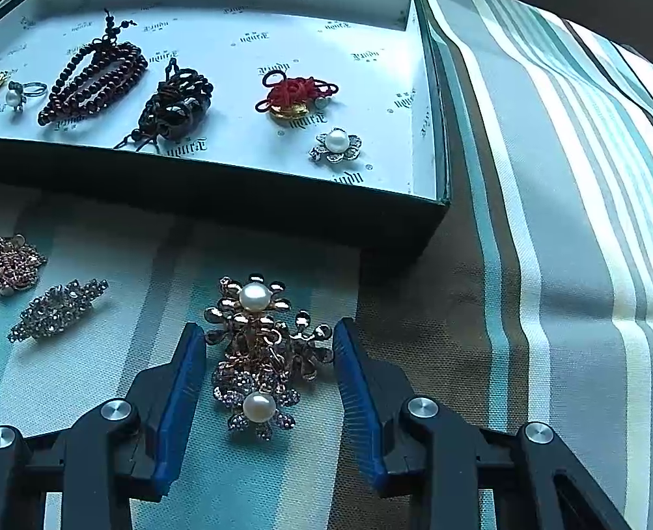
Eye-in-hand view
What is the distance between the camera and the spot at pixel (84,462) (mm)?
57 mm.
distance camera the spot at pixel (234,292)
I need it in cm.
12.7 cm.
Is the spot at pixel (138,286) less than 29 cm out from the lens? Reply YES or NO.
YES.
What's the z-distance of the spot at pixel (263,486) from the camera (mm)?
108 mm.
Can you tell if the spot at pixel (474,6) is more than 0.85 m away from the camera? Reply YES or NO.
NO.
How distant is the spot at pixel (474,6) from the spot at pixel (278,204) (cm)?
37.5 cm.
